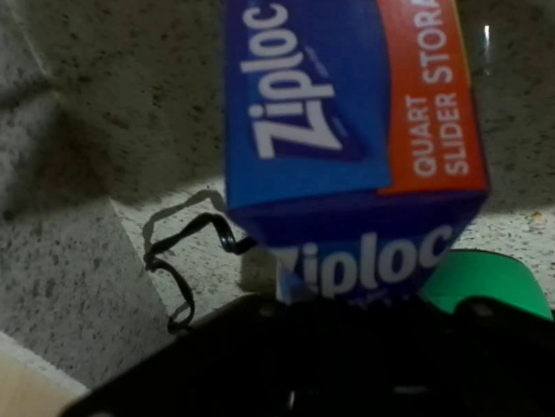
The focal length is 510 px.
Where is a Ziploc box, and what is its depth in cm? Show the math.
Location: (359, 180)
Edge pixels: (227, 137), (478, 134)
Size in pixels = sqrt((478 - 227)**2 + (137 - 134)**2) = 251 px
Physical size ~ 4.7 cm
Distance = focal length * physical size / size in pixels = 510 * 4.7 / 251 = 9.5 cm
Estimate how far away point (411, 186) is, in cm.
9.3
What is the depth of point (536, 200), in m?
0.247
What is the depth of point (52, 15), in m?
0.194
